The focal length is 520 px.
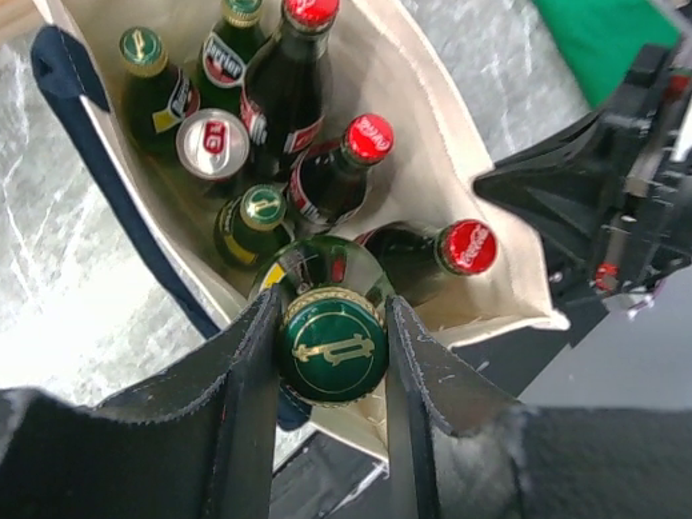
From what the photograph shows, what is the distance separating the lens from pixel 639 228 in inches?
8.33

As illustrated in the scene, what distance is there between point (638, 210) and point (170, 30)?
13.48 inches

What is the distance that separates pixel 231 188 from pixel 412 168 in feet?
0.480

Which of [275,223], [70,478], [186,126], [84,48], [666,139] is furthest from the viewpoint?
[186,126]

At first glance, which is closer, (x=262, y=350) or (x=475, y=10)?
(x=262, y=350)

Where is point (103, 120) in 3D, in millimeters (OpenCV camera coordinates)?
(-118, -67, 253)

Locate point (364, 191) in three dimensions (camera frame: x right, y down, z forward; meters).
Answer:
(0.013, -0.048, 0.364)

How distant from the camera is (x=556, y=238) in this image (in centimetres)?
27.5

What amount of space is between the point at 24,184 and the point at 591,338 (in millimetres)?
600

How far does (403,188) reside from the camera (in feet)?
1.282

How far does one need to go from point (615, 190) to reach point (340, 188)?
17.9 centimetres

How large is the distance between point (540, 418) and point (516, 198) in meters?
0.263

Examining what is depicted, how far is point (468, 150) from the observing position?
30.0 cm

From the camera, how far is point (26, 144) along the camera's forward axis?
476 mm

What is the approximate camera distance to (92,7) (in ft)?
1.016

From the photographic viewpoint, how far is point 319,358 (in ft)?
0.314

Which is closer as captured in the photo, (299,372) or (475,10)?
(299,372)

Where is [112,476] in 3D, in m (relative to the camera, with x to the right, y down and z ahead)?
(-0.014, 0.013, 0.031)

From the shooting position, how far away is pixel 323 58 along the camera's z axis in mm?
299

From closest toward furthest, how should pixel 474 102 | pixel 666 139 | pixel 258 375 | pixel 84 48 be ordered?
pixel 258 375 → pixel 666 139 → pixel 84 48 → pixel 474 102

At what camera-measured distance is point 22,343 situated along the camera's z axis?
461 millimetres

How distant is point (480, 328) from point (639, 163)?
0.130 metres

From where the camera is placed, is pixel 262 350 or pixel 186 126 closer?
pixel 262 350
